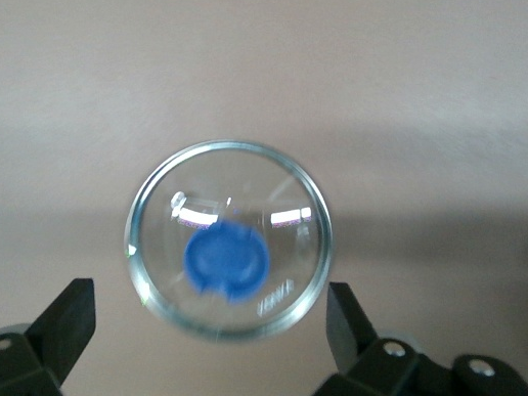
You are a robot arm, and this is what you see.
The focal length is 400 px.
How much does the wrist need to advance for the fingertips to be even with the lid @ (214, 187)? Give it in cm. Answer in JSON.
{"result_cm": 17.8}
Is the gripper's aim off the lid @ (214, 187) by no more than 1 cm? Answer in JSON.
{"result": false}
